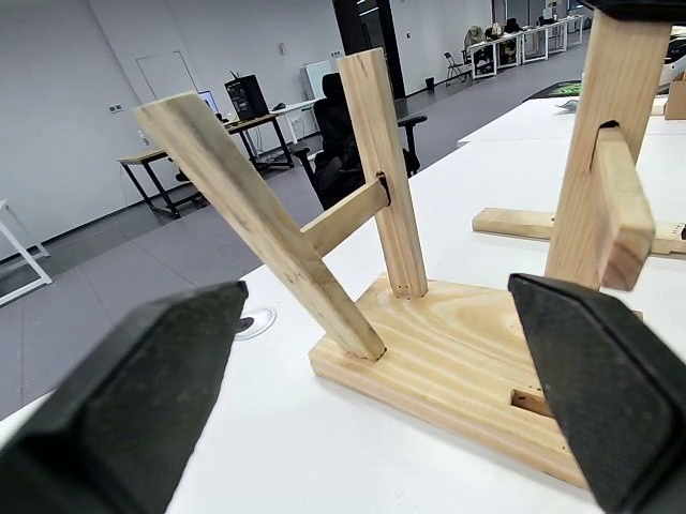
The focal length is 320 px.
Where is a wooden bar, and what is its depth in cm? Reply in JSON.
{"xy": [179, 122], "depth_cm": 15.2}
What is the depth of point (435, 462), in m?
0.208
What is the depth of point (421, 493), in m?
0.196
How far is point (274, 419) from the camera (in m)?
0.267
